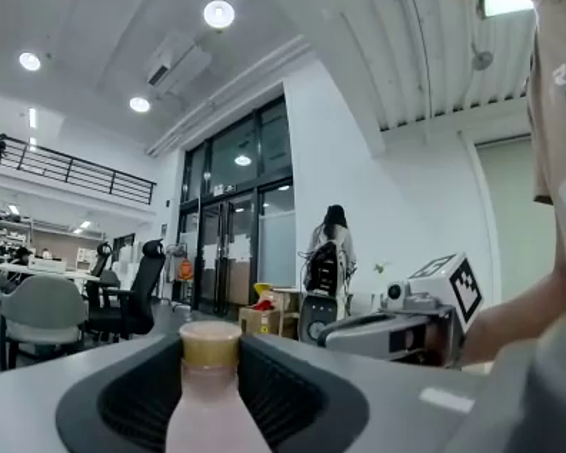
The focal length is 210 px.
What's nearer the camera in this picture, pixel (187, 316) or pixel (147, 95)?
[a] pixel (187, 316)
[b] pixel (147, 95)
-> [a] pixel (187, 316)
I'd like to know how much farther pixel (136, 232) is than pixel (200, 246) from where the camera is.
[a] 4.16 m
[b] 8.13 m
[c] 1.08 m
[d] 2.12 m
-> [c] 1.08 m
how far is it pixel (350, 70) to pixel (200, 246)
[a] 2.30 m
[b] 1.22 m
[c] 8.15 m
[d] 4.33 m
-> [d] 4.33 m
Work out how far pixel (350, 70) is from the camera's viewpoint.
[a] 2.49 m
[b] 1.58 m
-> [b] 1.58 m
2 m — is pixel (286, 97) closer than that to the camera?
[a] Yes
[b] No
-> [b] No
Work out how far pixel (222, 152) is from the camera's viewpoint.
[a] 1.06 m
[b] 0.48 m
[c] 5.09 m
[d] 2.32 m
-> [c] 5.09 m
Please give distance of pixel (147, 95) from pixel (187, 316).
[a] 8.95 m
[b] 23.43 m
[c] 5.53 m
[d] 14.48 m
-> [c] 5.53 m
